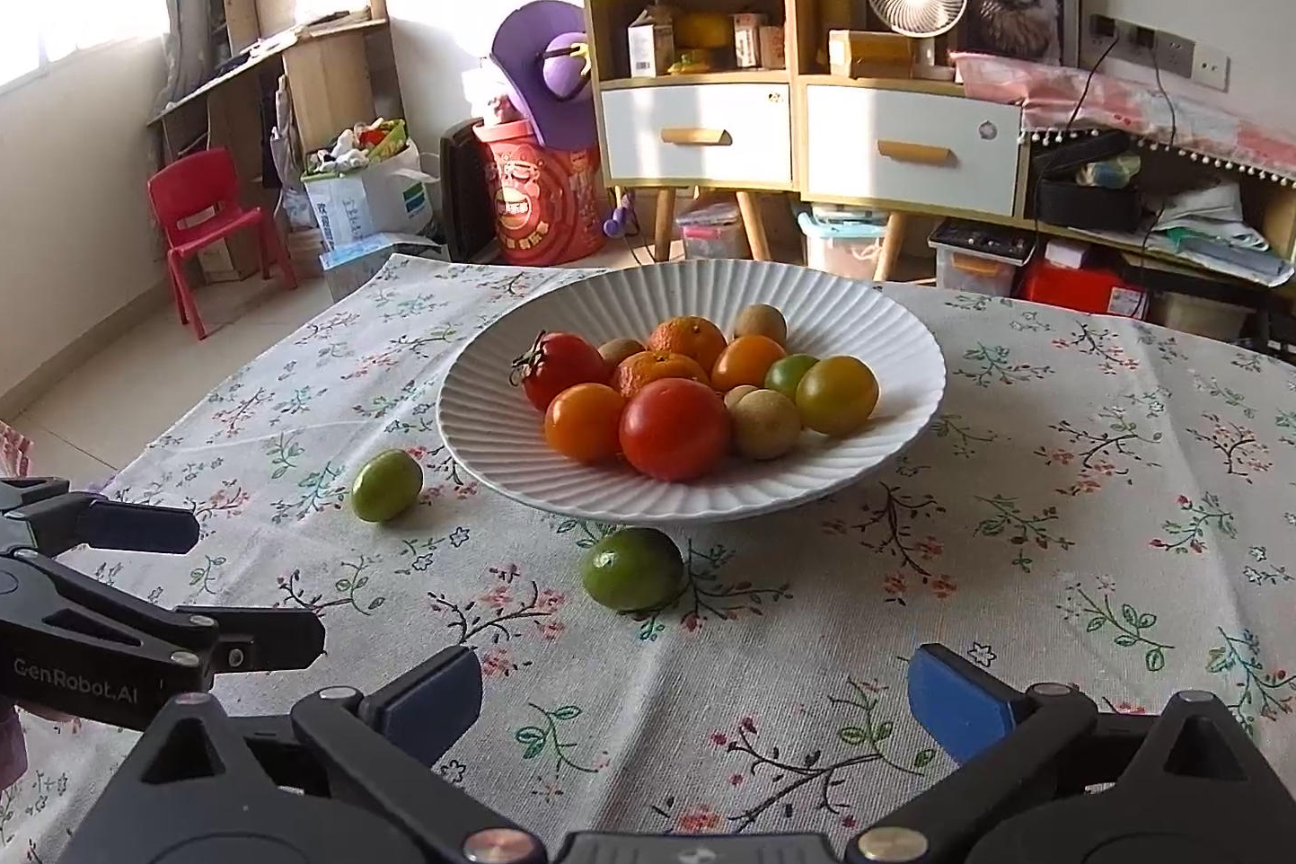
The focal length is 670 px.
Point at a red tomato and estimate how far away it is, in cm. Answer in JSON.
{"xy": [677, 422], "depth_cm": 22.5}
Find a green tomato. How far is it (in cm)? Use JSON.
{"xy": [632, 568], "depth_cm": 20.9}
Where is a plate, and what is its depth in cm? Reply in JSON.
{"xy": [487, 418], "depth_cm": 25.8}
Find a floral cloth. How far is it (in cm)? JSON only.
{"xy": [1131, 511], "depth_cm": 22.8}
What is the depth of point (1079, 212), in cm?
88.5
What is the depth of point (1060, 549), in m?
0.219
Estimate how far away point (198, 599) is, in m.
0.236
